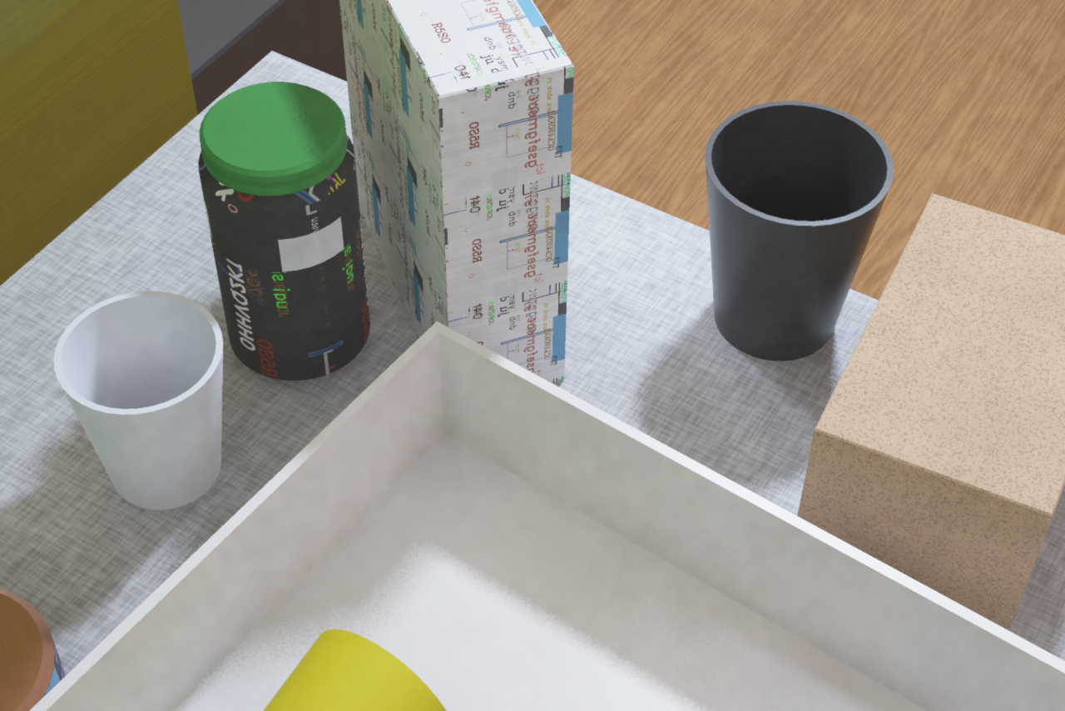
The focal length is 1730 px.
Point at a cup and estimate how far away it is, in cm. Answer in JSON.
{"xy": [785, 261], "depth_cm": 80.8}
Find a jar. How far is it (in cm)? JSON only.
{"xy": [285, 229], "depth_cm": 77.9}
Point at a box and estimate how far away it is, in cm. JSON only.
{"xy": [467, 166], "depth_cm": 73.6}
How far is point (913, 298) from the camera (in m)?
0.774
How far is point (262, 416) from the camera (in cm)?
84.7
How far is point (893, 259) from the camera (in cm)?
224.0
